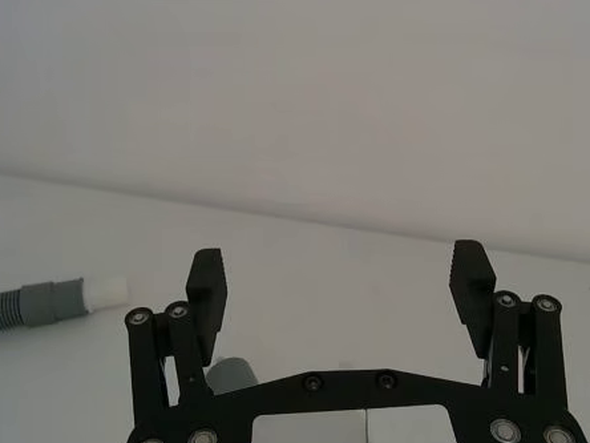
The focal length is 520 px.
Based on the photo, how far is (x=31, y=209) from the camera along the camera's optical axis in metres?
0.44

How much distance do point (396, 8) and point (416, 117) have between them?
78 millimetres

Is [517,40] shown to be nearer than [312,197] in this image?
Yes

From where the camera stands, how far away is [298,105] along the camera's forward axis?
39.4 centimetres

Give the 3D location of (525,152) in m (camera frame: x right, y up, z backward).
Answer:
(0.167, 0.050, -0.367)

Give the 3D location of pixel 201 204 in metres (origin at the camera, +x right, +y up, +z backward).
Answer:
(-0.081, 0.015, -0.462)

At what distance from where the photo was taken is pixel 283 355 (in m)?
0.32

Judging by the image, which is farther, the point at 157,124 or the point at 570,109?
the point at 157,124

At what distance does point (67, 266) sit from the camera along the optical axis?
1.255 ft

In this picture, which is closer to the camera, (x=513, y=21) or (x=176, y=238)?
(x=513, y=21)

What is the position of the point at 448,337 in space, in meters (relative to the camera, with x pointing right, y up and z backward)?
(0.098, -0.074, -0.331)

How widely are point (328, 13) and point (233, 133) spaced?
12.4 cm

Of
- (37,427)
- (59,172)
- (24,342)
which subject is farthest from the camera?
(59,172)

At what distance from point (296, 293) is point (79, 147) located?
0.25m

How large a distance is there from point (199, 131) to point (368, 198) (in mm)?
148

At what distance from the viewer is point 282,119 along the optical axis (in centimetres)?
40.3

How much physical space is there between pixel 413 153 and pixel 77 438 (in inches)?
11.14

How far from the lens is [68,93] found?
0.44 m

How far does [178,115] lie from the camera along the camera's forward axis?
1.400 feet

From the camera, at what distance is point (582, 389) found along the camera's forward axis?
0.30 metres

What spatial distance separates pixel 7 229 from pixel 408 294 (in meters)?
0.31

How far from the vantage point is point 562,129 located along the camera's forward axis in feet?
1.16

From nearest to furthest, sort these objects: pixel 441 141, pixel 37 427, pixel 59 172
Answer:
pixel 37 427, pixel 441 141, pixel 59 172
